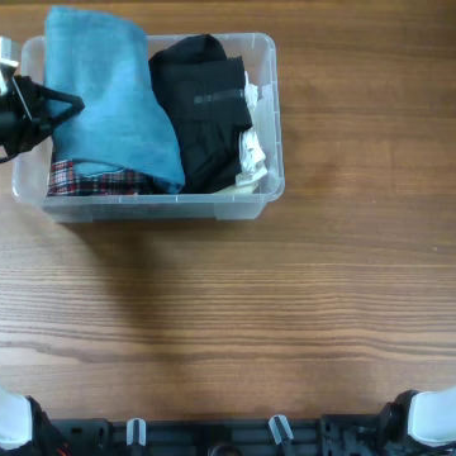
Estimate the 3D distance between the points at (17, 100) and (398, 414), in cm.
60.1
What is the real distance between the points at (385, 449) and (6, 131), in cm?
61.9
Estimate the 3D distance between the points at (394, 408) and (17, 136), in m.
0.575
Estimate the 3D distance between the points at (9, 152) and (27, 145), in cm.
3.3
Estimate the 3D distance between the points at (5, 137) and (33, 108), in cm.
5.1
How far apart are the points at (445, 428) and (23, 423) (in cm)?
45.9
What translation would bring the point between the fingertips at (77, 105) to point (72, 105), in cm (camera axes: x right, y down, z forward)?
-0.4, 0.3, -1.5
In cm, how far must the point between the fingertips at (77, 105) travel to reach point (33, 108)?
8.3
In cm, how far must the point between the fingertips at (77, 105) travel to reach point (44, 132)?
8.4
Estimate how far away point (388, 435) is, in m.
0.717
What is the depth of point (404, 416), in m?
0.693
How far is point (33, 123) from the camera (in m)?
0.687
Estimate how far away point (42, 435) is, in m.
0.697
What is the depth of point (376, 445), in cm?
74.2
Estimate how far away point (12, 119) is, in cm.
70.0
